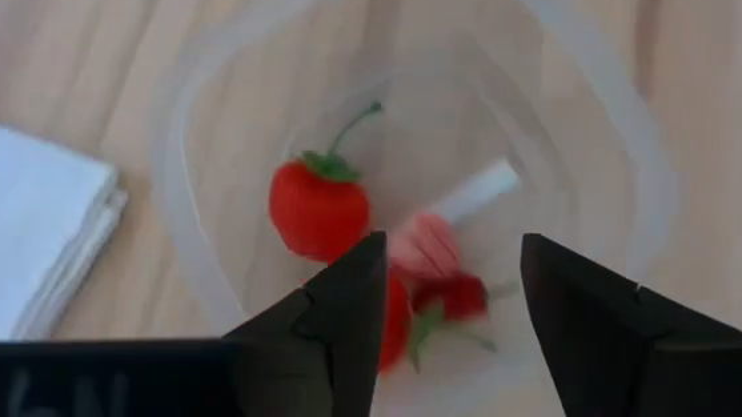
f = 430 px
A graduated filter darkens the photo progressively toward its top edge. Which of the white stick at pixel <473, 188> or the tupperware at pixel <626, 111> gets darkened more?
the tupperware
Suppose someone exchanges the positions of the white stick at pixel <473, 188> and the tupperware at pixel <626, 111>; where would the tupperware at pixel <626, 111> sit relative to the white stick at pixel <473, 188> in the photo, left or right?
left
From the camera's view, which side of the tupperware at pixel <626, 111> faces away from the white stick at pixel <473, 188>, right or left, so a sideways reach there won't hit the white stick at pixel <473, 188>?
right
